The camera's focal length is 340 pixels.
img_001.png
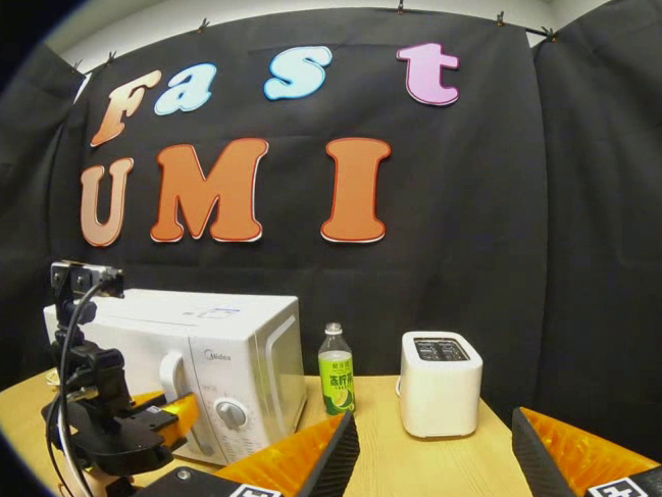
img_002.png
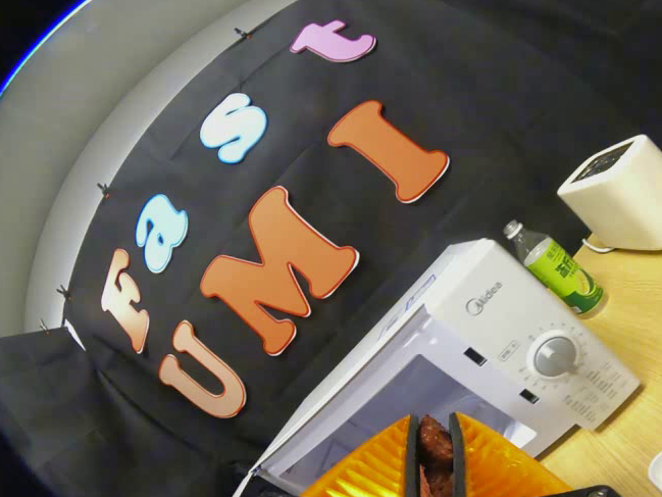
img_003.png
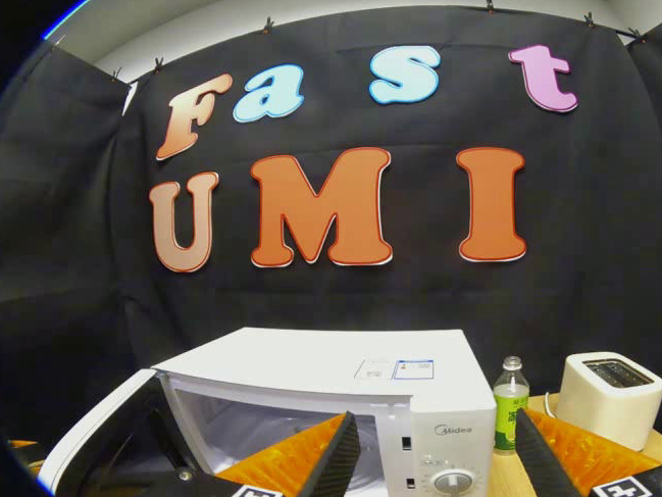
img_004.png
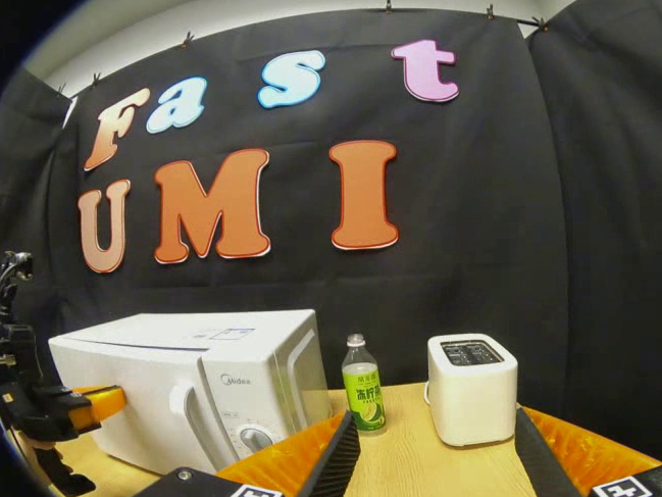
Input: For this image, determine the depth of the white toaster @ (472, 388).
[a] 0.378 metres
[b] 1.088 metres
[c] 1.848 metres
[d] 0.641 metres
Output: [a] 0.378 metres
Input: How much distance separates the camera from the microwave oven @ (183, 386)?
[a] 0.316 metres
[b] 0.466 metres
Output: [a] 0.316 metres
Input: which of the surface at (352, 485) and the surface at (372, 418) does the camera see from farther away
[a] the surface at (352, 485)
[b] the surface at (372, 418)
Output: [b] the surface at (372, 418)
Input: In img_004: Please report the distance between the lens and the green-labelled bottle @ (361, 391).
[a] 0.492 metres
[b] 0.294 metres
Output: [a] 0.492 metres
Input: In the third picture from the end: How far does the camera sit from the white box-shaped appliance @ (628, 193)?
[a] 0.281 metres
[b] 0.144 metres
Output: [a] 0.281 metres
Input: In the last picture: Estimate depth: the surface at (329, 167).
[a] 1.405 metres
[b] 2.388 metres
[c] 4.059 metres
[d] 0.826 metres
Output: [d] 0.826 metres
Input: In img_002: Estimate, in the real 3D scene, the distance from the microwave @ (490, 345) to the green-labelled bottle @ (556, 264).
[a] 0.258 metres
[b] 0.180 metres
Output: [a] 0.258 metres
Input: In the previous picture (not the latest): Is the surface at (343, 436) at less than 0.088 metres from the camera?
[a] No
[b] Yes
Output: [a] No
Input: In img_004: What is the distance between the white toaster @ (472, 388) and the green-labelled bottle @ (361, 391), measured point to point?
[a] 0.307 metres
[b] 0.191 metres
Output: [b] 0.191 metres
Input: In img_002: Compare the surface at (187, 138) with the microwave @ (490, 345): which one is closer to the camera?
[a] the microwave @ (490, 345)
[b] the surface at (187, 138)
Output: [a] the microwave @ (490, 345)
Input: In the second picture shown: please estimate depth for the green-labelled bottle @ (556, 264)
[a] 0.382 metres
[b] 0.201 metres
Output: [a] 0.382 metres
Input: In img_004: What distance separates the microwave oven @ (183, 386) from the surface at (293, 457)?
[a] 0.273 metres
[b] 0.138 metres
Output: [a] 0.273 metres
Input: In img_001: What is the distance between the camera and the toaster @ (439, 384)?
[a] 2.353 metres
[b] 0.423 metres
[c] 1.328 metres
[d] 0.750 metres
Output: [b] 0.423 metres
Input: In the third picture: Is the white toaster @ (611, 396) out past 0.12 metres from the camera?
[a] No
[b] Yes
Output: [b] Yes
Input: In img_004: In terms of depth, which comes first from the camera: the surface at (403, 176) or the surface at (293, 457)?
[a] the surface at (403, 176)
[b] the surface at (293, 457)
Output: [b] the surface at (293, 457)
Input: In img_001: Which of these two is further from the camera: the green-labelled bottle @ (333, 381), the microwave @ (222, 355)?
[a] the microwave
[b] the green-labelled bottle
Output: [b] the green-labelled bottle
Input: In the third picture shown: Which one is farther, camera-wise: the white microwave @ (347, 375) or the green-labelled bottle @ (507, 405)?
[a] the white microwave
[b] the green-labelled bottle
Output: [b] the green-labelled bottle
